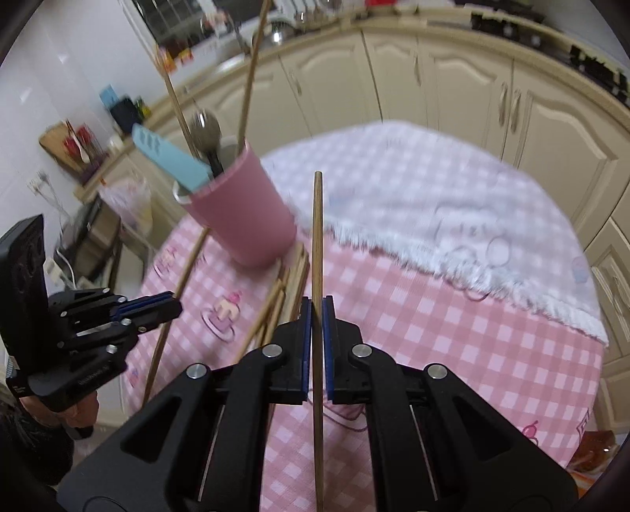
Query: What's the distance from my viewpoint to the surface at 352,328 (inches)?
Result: 3.8 in
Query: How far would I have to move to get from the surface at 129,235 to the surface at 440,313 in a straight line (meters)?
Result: 1.265 m
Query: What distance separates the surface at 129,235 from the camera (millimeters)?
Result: 925 mm
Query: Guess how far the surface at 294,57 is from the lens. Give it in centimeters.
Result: 87.0 cm
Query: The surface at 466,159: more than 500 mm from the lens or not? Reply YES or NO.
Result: NO
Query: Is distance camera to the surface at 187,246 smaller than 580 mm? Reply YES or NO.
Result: YES
